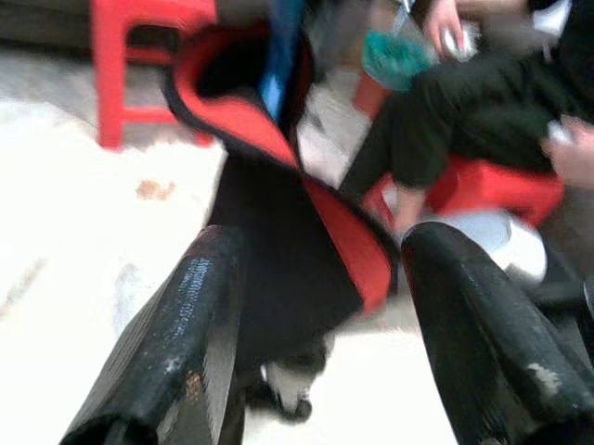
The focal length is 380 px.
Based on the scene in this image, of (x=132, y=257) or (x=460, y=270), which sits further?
(x=132, y=257)

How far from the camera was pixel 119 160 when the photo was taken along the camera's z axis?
42.32 inches

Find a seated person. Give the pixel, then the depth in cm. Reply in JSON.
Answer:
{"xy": [445, 120], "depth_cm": 89.5}

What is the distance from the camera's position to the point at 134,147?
112.6 centimetres

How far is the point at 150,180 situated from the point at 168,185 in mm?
50

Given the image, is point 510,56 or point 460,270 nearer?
point 460,270

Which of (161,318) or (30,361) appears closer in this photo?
(161,318)

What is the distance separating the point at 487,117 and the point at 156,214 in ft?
2.904

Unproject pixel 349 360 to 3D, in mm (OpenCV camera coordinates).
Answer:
(114, 338, 903)

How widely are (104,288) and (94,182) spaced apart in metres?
0.319

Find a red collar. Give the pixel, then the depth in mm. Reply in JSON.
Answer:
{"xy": [277, 139], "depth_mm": 132}

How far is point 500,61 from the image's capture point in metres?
0.909

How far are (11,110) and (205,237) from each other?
4.219 feet

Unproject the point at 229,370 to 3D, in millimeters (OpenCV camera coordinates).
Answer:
(-15, 32, 80)

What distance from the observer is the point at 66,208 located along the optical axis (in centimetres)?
92.8

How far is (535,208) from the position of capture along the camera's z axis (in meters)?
1.108

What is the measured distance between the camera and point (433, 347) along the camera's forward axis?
0.277 ft

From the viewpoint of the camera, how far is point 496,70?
90.4cm

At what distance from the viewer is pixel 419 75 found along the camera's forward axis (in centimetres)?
89.0
